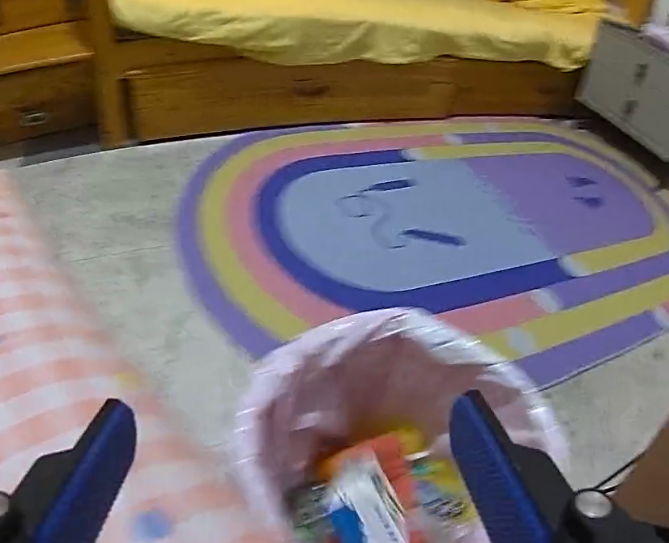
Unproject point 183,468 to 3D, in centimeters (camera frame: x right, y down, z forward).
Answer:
(-6.4, 8.6, 19.7)

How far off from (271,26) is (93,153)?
555 mm

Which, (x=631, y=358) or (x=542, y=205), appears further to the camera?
(x=542, y=205)

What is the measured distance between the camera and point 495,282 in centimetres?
92.7

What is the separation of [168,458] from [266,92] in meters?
1.165

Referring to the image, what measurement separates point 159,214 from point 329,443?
0.666m

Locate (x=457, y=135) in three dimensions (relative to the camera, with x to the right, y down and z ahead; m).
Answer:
(0.363, -0.397, 1.397)

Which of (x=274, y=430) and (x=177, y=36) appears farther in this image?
(x=177, y=36)

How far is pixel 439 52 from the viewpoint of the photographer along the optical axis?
1292 millimetres

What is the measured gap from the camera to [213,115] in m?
1.213

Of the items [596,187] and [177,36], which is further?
[596,187]

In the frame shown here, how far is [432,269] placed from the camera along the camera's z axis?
36.91 inches

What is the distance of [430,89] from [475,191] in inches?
15.87

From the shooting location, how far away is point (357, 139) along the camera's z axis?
1300 millimetres

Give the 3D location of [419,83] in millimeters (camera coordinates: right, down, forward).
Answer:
(251, -540, 1357)

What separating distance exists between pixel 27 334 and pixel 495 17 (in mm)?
1597

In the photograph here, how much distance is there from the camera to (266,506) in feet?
1.002

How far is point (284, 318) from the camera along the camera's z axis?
80.7 cm

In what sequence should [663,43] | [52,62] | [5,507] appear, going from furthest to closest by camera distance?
[663,43]
[52,62]
[5,507]

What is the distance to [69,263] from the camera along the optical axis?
2.773 ft

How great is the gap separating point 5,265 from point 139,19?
3.106ft

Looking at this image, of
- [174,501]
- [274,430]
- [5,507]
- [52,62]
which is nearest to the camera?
[5,507]

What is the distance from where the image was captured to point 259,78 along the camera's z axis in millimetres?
1194
